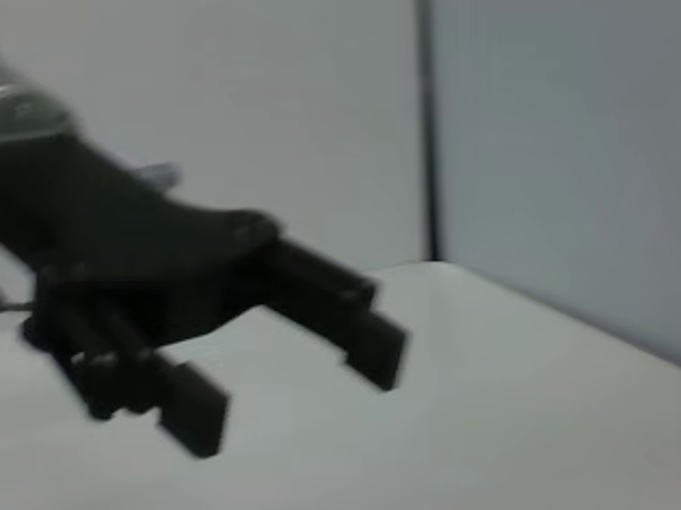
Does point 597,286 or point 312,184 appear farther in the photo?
point 312,184

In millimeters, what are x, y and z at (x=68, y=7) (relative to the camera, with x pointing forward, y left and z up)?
(854, 179, 163)

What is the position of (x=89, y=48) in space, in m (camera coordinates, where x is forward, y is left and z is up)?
(0.867, 0.168, 0.138)

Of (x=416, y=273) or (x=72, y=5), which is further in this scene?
(x=416, y=273)

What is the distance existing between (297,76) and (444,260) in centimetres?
19.4

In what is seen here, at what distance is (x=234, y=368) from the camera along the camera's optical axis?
2.677ft

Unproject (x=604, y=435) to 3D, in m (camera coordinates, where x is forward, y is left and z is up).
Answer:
(0.698, -0.139, -0.095)

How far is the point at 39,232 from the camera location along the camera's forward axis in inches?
17.00

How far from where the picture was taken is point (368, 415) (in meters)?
0.74

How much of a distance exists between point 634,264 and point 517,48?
168 mm

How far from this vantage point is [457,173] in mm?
972

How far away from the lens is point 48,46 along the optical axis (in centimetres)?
85.6

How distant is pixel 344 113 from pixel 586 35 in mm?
212

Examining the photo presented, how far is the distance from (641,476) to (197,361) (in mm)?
299

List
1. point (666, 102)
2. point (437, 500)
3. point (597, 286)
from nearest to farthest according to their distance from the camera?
1. point (437, 500)
2. point (666, 102)
3. point (597, 286)

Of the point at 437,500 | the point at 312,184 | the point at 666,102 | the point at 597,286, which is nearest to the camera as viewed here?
the point at 437,500

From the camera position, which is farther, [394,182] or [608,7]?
[394,182]

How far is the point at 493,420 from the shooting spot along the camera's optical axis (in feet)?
2.37

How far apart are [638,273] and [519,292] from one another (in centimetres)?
13.7

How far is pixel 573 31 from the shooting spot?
2.676 ft

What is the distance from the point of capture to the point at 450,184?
3.222ft

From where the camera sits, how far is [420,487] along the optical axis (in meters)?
0.65

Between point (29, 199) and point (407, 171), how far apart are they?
57.6 centimetres
